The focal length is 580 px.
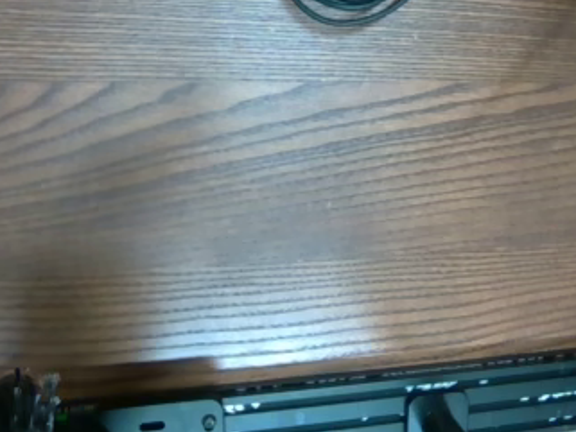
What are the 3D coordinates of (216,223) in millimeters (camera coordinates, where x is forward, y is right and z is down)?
(388, -46, 5)

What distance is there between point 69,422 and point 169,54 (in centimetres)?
22.9

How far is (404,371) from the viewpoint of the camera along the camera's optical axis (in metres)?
0.421

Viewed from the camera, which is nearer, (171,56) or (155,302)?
(171,56)

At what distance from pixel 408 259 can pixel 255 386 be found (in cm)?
13.8

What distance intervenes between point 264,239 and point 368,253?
0.074 metres

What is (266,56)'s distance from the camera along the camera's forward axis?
0.372m

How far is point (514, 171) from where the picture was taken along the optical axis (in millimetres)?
411

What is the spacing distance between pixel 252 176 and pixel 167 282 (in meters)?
0.089

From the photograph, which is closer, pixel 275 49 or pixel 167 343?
pixel 275 49

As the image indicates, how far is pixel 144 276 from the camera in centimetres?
38.8

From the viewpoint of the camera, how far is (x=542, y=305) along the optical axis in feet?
1.431

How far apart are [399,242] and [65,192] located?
0.222 meters

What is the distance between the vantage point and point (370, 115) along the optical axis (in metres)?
0.389

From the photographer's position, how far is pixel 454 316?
42.7 centimetres

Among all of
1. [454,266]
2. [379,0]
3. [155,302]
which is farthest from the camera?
[454,266]

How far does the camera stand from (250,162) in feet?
1.258

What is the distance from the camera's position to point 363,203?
15.74 inches

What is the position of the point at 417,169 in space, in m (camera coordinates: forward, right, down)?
(0.400, 0.090, -0.033)

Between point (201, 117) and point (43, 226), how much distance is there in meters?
0.119

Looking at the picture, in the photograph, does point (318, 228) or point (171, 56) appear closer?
point (171, 56)

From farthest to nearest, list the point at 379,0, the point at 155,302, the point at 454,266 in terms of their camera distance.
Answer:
the point at 454,266 → the point at 155,302 → the point at 379,0

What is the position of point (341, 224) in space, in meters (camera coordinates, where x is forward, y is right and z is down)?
(0.401, 0.038, 0.006)
